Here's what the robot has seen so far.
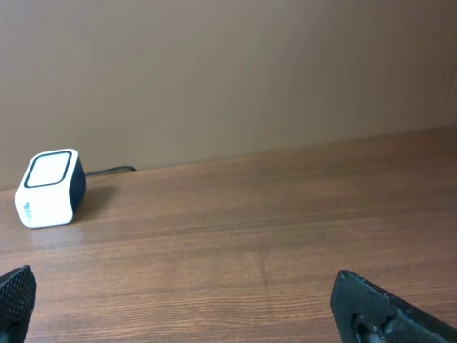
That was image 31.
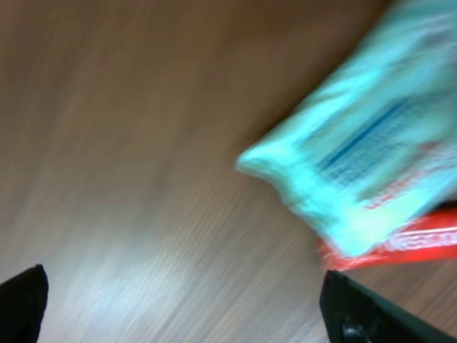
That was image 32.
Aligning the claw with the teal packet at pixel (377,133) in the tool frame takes 10 cm to the right and 2 cm up.
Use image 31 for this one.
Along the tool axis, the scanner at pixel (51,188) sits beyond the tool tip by 35 cm.
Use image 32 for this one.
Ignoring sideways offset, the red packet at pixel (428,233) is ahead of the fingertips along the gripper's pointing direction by 6 cm.
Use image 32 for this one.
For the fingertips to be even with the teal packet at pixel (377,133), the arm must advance 8 cm.
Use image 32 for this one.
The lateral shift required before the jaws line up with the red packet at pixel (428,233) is 13 cm to the right.
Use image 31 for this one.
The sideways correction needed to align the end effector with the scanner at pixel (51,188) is 21 cm to the left.
